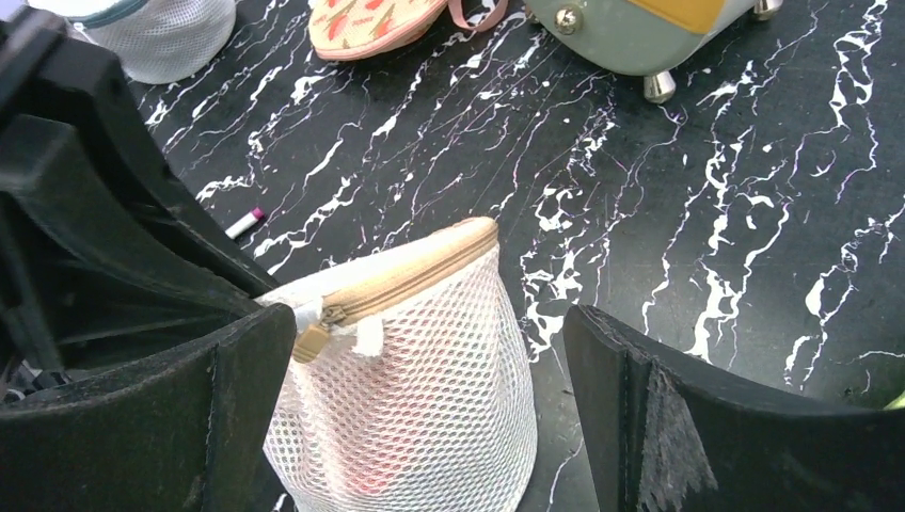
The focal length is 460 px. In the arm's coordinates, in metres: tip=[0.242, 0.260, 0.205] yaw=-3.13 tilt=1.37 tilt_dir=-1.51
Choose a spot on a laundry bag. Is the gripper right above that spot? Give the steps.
Laundry bag: at (403, 432)
Where the gripper would land: (472, 370)
Gap right in the picture ≈ -0.033 m
Gap up in the picture ≈ -0.025 m
Picture right, in the arm's axes = (cos(yaw), sin(yaw)) = (cos(-3.13), sin(-3.13)) = (-1.000, -0.012)
Picture up, in the arm's axes = (-sin(yaw), cos(yaw)) = (0.012, -1.000)
Move = gap right × picture right + gap up × picture up = -0.033 × (-1.000, -0.012) + (-0.025) × (0.012, -1.000) = (0.033, 0.025) m
New position = tip + move = (0.242, 0.260) + (0.033, 0.025) = (0.275, 0.285) m
Distance to move = √(0.033² + 0.025²) = 0.041 m
Lined up (within 0.02 m)? 0.041 ≥ 0.02, so no
